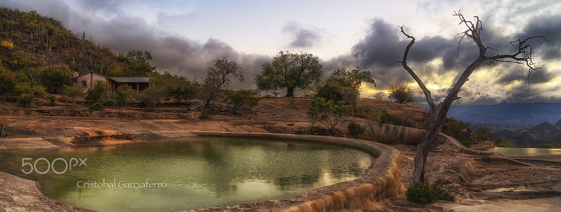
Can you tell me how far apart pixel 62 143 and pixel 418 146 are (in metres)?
11.7

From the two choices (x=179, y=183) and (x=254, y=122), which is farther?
(x=254, y=122)

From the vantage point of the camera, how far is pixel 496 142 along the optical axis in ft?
68.1

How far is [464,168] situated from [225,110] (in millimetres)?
24046

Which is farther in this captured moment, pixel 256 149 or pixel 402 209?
pixel 256 149

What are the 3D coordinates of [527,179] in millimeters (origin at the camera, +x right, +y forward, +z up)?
(5641, 6098, -1690)

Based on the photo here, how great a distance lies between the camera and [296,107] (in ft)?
108

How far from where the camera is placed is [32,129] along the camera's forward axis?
10.7 metres

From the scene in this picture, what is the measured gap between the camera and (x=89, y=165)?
7152 millimetres

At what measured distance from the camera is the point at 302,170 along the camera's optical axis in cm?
768

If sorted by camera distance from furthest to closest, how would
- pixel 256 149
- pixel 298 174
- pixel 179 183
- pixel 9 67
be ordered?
pixel 9 67
pixel 256 149
pixel 298 174
pixel 179 183

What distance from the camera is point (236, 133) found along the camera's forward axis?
1510 centimetres

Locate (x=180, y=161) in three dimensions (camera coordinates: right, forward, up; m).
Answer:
(-3.14, 8.35, -1.72)

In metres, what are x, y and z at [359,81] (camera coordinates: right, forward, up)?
(9.33, 31.36, 2.88)

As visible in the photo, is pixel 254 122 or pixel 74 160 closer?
pixel 74 160

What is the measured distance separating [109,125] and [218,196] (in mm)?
11884

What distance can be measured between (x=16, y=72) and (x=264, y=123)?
4054 cm

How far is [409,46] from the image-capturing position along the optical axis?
569 centimetres

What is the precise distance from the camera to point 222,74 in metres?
27.8

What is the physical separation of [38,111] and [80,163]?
14124 millimetres

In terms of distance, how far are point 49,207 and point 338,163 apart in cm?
721

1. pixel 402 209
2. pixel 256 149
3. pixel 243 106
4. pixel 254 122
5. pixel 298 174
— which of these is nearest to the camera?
pixel 402 209

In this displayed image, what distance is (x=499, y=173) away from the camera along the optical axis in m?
7.11
